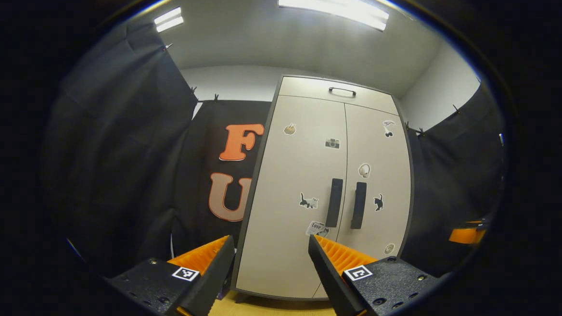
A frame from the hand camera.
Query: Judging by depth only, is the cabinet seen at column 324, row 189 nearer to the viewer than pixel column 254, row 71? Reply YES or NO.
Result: YES
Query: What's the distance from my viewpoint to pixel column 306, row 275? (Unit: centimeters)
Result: approximately 30.2 cm
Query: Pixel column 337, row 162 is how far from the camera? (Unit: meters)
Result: approximately 0.424 m
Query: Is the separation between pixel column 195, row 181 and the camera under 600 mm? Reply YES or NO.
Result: NO
